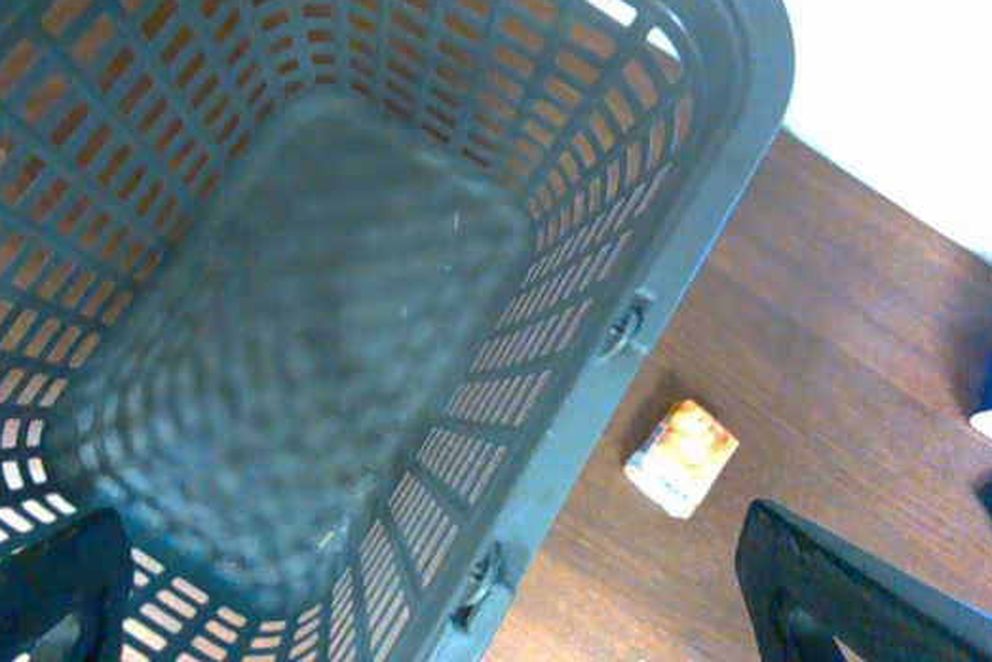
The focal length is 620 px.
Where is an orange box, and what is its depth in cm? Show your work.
Position in the image: (679, 459)
Edges: (650, 497), (715, 421)
Size in pixels = √((715 - 650)² + (497 - 421)²) = 100 px
True size ≈ 7.8 cm
Depth = focal length · true size / size in pixels = 620 · 7.8 / 100 = 48.4 cm
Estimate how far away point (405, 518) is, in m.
0.345
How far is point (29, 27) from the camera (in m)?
0.253
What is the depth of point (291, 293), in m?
0.473
